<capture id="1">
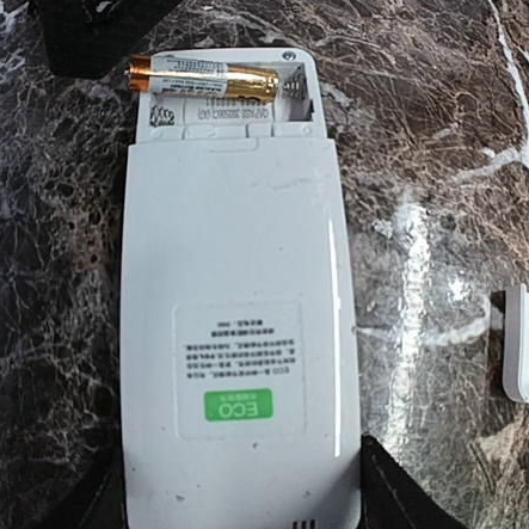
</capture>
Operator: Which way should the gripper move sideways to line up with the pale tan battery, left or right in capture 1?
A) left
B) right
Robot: A
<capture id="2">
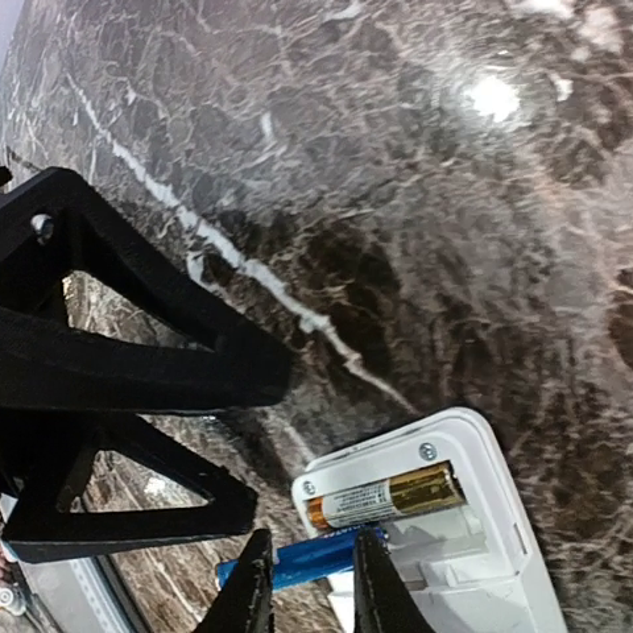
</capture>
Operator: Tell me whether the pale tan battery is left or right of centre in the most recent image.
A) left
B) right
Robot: B
